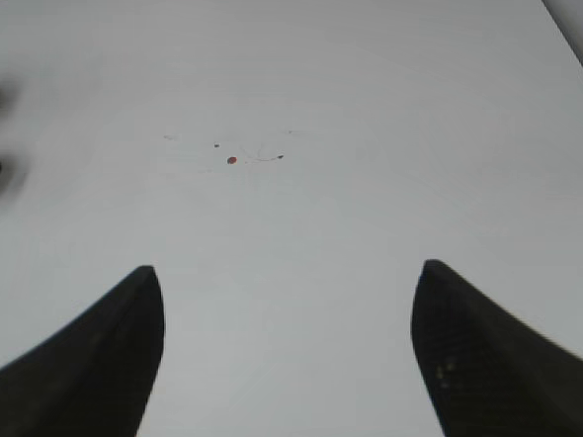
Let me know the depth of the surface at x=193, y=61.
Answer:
I'd say 20.8 in.
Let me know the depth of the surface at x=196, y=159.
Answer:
I'd say 17.5 in.
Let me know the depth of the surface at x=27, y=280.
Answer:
I'd say 15.2 in.
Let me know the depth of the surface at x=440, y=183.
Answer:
I'd say 16.0 in.
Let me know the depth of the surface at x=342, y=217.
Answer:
I'd say 15.6 in.
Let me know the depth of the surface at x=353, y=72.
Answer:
I'd say 19.5 in.
